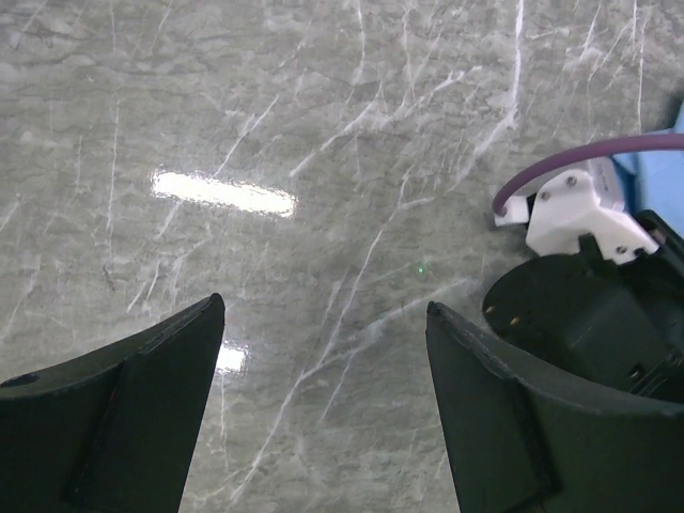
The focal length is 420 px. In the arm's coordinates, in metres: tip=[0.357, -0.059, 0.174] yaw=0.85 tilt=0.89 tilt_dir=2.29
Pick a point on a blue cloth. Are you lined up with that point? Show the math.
Blue cloth: pixel (652, 175)
Where the gripper would land if lowered vertically: (299, 282)
Gap right in the image ≈ 0.262 m
Gap up in the image ≈ 0.084 m
Image right, in the arm's axes = (cos(yaw), sin(yaw)) = (cos(0.85), sin(0.85)) = (0.660, 0.751)
Image up, in the arm's axes = (-sin(yaw), cos(yaw)) = (-0.751, 0.660)
Move = gap right × image right + gap up × image up = 0.262 × (0.660, 0.751) + 0.084 × (-0.751, 0.660) = (0.110, 0.252) m
Target = tip + move = (0.357, -0.059) + (0.110, 0.252) = (0.467, 0.193) m
Length of the move = √(0.110² + 0.252²) = 0.275 m
Lined up (within 0.02 m)? 0.275 ≥ 0.02, so no
